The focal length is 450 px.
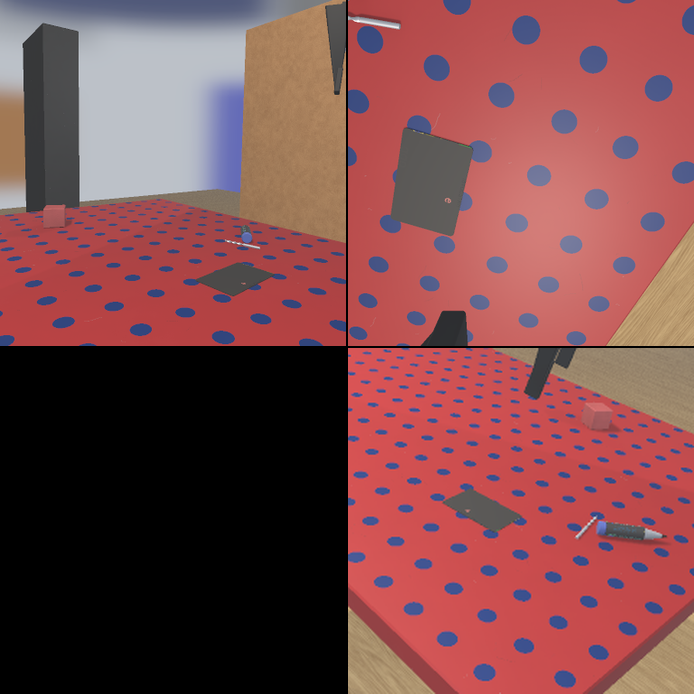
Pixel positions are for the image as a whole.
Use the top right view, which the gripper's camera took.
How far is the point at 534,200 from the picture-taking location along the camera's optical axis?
1.143 feet

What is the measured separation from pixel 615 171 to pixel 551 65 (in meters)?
0.091

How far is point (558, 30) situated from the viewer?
28.5 cm

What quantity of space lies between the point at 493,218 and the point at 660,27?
7.47 inches

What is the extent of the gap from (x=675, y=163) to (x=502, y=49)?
0.147 meters

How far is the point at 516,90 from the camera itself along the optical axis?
12.14 inches

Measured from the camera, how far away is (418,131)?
33.3cm

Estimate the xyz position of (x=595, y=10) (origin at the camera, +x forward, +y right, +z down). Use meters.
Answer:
(0.277, 0.047, -0.102)

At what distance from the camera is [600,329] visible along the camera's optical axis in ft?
1.322

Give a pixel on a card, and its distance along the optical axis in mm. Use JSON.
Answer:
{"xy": [430, 182], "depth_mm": 352}

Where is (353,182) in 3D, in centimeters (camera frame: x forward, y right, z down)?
(36.3, -13.4, 0.8)

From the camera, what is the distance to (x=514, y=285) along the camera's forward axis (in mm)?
392

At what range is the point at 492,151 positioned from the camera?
333 millimetres

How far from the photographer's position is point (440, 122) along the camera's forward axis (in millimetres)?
328
